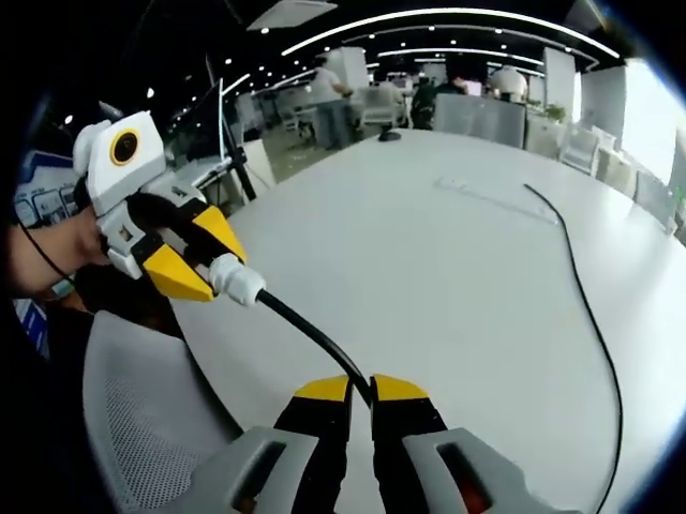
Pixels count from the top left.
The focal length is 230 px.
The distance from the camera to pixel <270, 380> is 23 centimetres.
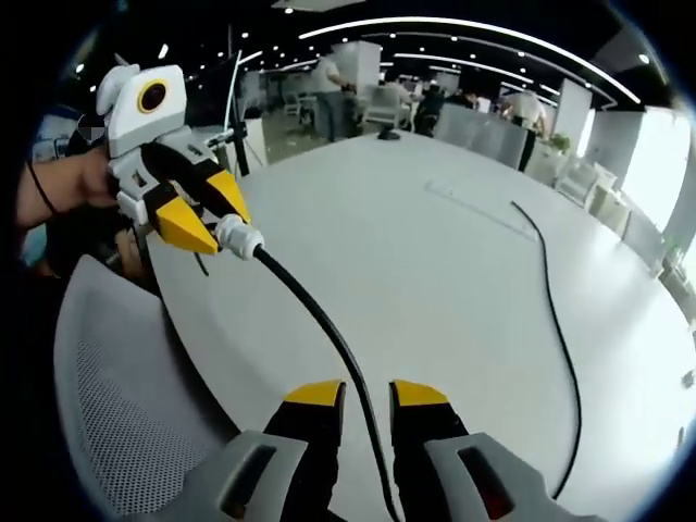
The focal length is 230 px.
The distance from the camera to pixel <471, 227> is 41 centimetres.
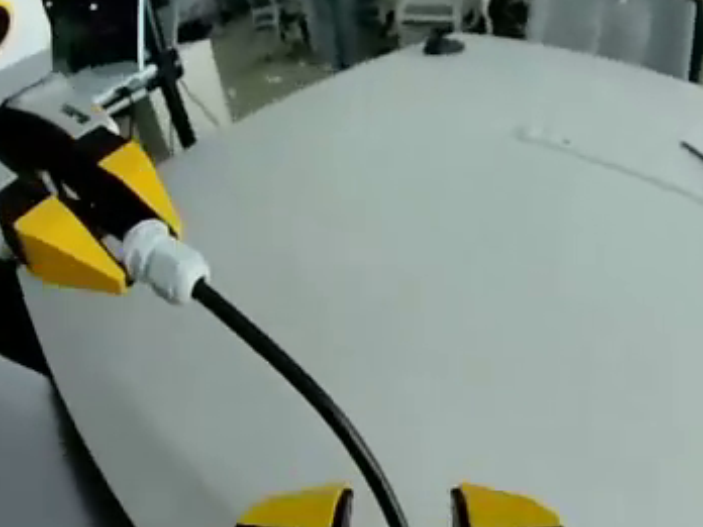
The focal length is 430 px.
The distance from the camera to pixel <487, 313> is 30 centimetres.
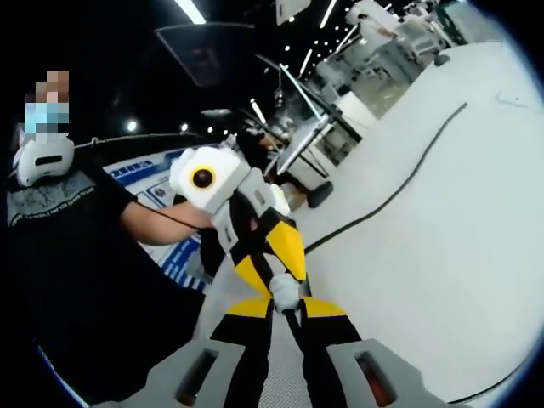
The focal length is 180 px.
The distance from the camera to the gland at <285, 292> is 11 centimetres.
